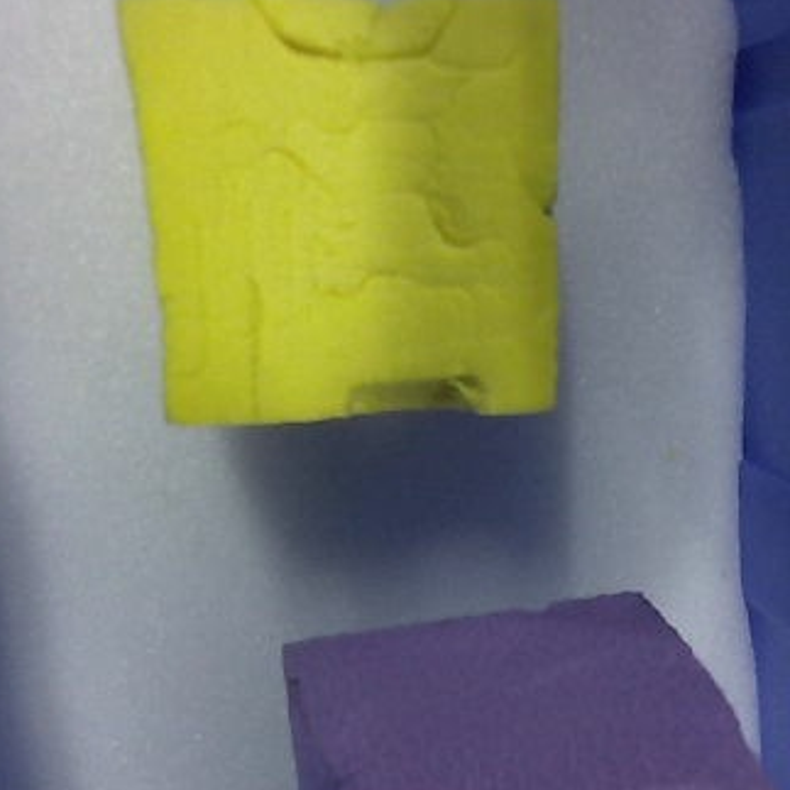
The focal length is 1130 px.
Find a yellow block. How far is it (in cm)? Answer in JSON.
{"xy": [355, 204], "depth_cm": 16.1}
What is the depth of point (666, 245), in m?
0.23
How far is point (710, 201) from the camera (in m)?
0.23
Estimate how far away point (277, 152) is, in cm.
15.8
